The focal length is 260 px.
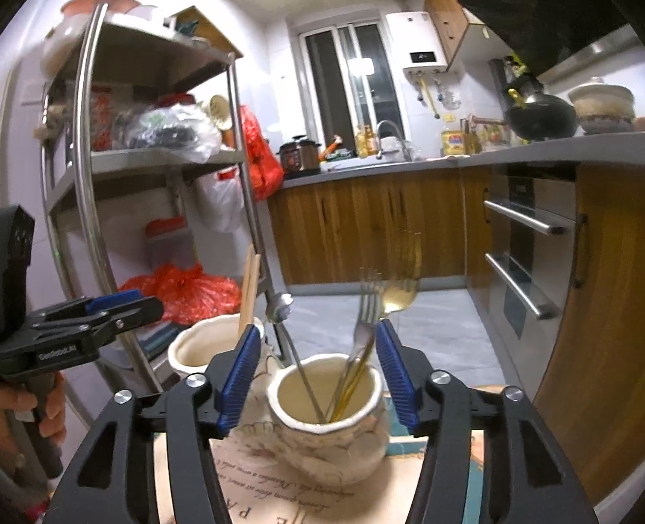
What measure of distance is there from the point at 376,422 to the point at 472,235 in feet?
4.438

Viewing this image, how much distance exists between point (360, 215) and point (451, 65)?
54.20 inches

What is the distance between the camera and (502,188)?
729 millimetres

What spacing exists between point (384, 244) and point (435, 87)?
131.6cm

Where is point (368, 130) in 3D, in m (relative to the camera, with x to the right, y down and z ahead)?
(0.373, -1.066, 1.915)

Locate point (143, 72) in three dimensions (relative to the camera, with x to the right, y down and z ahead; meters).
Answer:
(-0.572, -0.610, 0.526)

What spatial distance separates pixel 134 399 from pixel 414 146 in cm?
208.2

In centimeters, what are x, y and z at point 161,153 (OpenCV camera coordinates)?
(-34.8, -23.4, 45.6)

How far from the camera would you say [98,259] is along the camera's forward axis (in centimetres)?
33.4

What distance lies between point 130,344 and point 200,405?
1.519 feet

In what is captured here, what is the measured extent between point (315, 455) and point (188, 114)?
2.173 feet

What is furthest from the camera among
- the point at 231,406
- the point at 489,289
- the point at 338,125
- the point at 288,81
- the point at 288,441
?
the point at 338,125

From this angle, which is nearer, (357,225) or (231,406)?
(231,406)

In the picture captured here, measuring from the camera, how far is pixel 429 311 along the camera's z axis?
1.352 meters

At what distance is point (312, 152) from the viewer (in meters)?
1.653

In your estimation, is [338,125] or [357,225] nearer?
[357,225]

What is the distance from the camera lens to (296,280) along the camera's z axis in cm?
180.2

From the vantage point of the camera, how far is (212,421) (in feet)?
0.205

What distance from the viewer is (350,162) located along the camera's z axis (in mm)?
1945

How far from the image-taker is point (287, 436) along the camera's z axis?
150 millimetres

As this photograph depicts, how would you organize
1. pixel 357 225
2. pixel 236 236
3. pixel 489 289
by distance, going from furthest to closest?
pixel 357 225 → pixel 236 236 → pixel 489 289

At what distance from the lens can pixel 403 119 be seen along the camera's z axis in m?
1.812

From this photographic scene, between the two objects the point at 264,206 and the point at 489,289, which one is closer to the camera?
the point at 489,289
